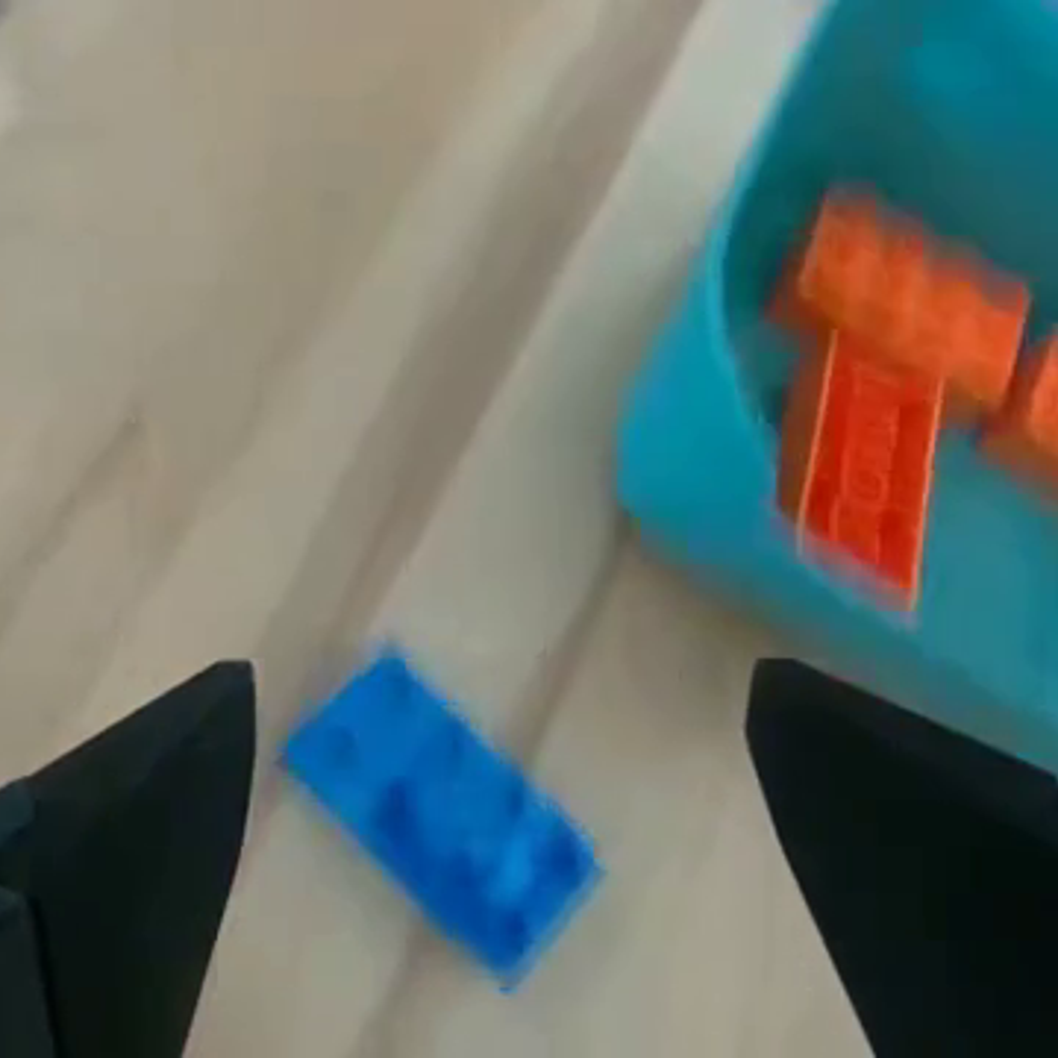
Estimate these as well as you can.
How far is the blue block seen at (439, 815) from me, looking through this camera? Roughly 18.3 cm from the viewpoint.
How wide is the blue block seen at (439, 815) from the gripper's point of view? 3.2 cm
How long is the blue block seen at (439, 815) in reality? Probably 6.4 cm.
